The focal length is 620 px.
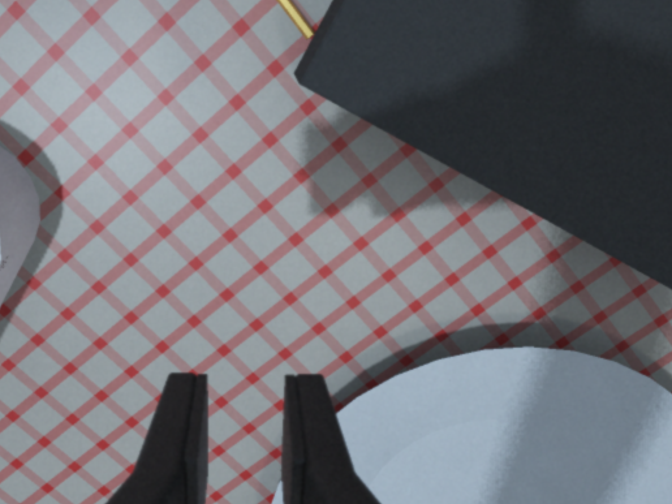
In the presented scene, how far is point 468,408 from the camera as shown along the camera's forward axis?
0.891 feet

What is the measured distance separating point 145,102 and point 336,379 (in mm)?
139

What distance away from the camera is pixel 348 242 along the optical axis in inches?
9.69

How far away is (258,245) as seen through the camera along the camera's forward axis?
242 millimetres

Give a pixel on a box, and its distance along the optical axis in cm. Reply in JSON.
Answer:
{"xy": [599, 77], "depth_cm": 19.7}

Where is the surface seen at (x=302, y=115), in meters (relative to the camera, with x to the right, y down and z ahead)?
(-0.012, -0.050, 0.225)

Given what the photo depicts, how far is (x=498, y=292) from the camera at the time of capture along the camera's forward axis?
0.858 feet

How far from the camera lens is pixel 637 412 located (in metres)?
0.273

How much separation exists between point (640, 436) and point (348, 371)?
0.417ft

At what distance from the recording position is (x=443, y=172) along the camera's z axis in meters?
0.240

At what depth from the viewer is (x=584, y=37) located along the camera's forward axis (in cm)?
19.2

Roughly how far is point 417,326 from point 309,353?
1.83 inches

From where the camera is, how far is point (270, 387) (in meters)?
0.267

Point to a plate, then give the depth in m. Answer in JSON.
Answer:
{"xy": [532, 455], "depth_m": 0.290}

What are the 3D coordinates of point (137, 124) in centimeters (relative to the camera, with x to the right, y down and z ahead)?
(-7.3, -4.7, 21.9)
